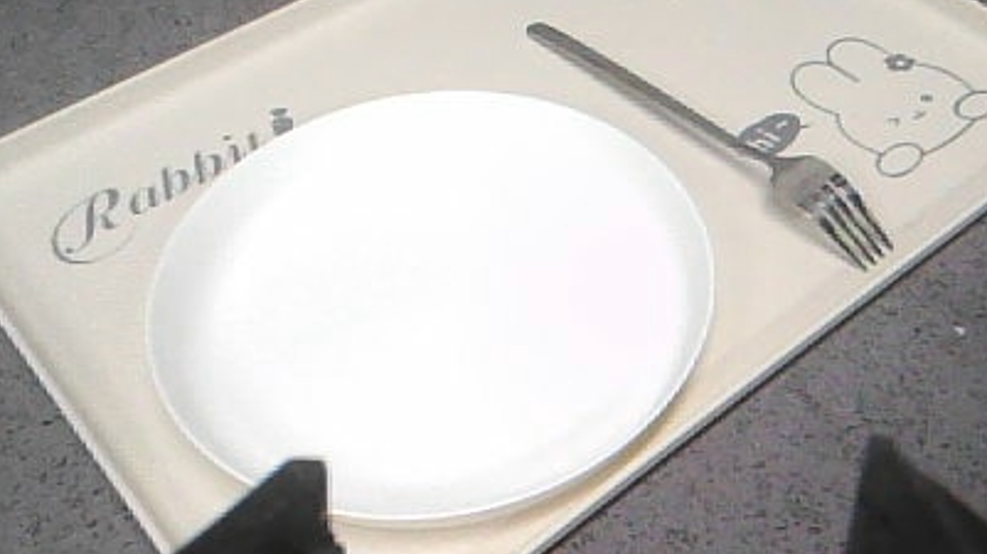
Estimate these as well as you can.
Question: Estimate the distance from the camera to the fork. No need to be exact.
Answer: ~0.42 meters

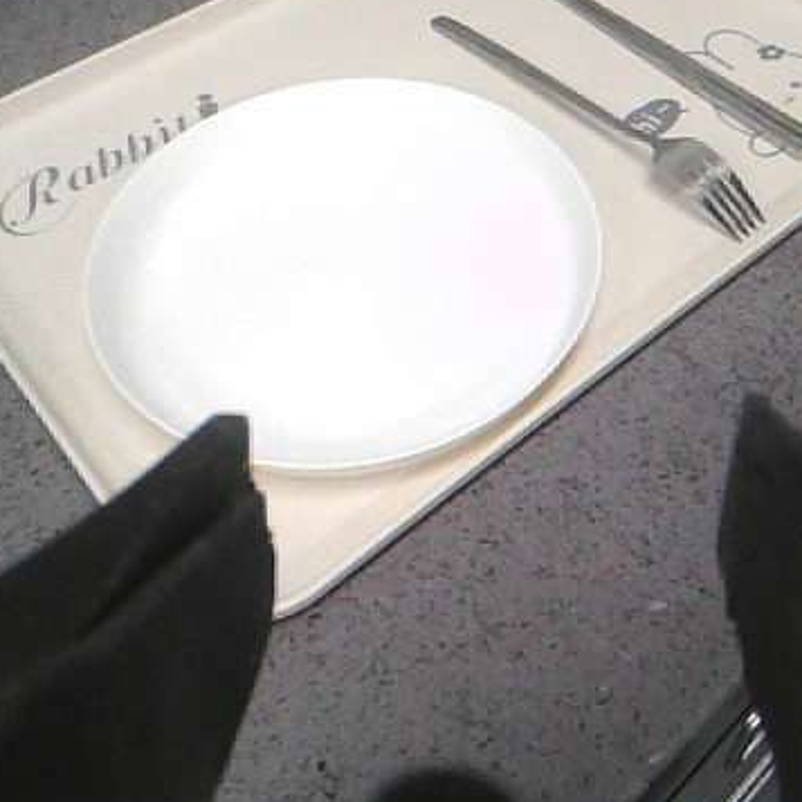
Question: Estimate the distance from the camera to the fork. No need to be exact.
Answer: ~0.43 meters

